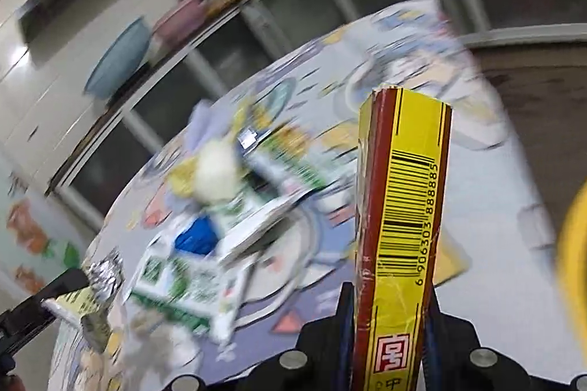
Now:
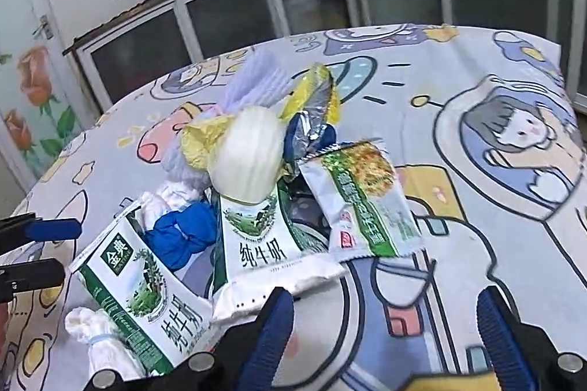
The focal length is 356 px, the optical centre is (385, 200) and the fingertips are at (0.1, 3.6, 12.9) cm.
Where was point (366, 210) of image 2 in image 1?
[301, 166]
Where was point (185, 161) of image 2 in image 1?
[177, 197]
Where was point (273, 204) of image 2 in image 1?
[244, 193]
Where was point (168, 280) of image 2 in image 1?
[191, 265]
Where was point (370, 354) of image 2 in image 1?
[329, 242]
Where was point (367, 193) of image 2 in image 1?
[298, 156]
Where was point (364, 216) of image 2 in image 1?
[299, 169]
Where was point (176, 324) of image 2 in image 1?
[203, 288]
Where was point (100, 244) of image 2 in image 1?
[138, 272]
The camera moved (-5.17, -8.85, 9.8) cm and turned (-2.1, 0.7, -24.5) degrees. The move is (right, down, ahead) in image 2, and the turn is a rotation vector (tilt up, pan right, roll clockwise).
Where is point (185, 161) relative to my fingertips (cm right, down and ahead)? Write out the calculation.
Match in image 1: (177, 197)
Lens distortion: too large to triangulate
Depth: about 27.2 cm
Right of the camera: about -17.4 cm
Down from the camera: about -3.4 cm
Offset = (right, down, depth) - fingertips = (-17.4, -3.4, 27.2) - (0.1, 3.6, 12.9) = (-17.5, -7.0, 14.3) cm
Between the fingers? no
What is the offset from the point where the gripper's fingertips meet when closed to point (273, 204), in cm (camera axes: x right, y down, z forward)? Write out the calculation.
Match in image 1: (244, 193)
Lens distortion: too large to triangulate
Depth: about 25.6 cm
Right of the camera: about -8.4 cm
Down from the camera: about 0.3 cm
Offset = (right, down, depth) - fingertips = (-8.4, 0.3, 25.6) - (0.1, 3.6, 12.9) = (-8.5, -3.3, 12.7) cm
Between the fingers? no
